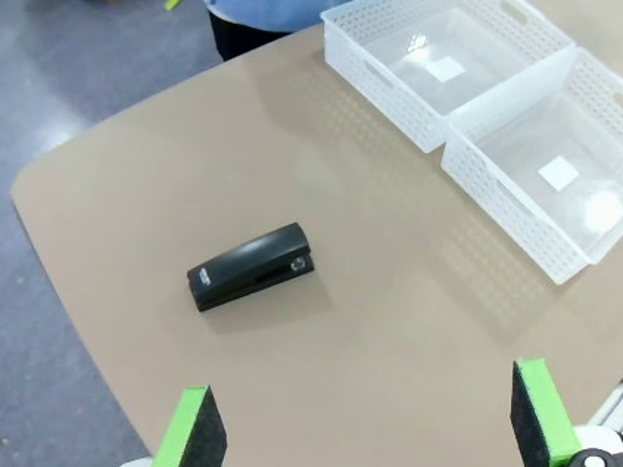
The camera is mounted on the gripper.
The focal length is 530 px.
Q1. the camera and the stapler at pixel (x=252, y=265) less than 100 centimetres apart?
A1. yes

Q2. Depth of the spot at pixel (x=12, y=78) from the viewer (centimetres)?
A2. about 190.1 centimetres

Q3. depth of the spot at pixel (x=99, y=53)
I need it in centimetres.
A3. about 198.7 centimetres

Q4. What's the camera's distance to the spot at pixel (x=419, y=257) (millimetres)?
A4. about 544 millimetres

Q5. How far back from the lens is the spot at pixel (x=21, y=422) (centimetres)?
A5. about 124.2 centimetres

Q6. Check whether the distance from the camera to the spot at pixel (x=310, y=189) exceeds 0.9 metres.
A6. no

